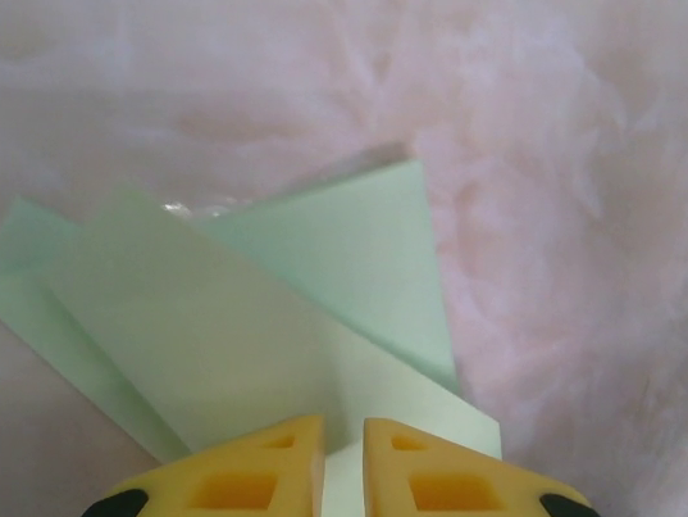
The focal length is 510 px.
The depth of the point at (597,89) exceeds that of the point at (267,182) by 4.6 cm.
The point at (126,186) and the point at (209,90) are 2.1 cm apart.
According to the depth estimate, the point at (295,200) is 9.4 cm from the camera.
